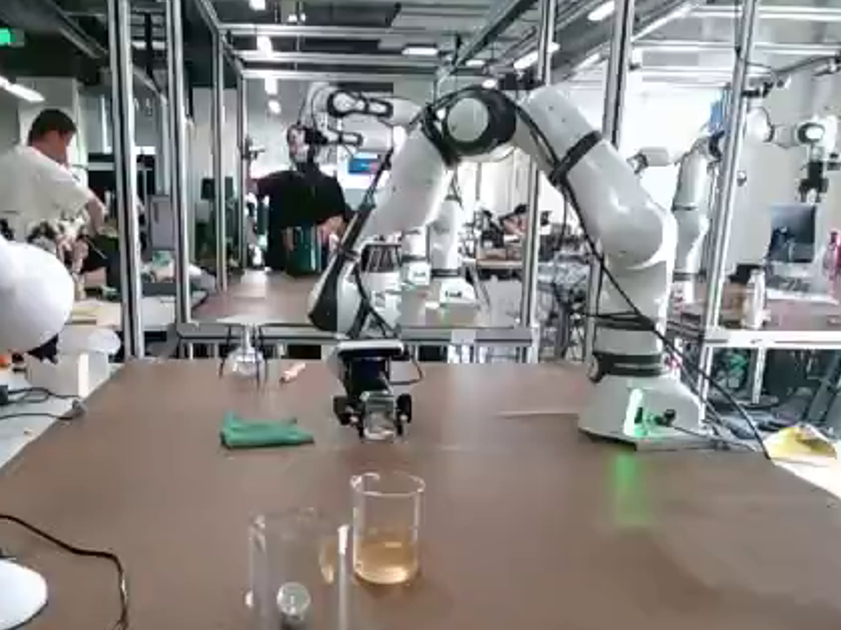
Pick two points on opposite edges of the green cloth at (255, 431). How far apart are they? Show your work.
Physical span ~ 14.2 cm
Endpoints: (221, 431), (308, 431)
Apparent span = 308 - 221 = 87 px
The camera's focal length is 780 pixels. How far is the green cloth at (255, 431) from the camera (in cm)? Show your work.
Distance from the camera = focal length * physical span / apparent span = 780 * 14.2 / 87 = 127.3 cm
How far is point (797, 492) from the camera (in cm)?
107.7
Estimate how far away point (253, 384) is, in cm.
169.7
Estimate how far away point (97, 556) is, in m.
0.844
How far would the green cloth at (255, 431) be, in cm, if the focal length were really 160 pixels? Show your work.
Distance from the camera = focal length * physical span / apparent span = 160 * 14.2 / 87 = 26.1 cm
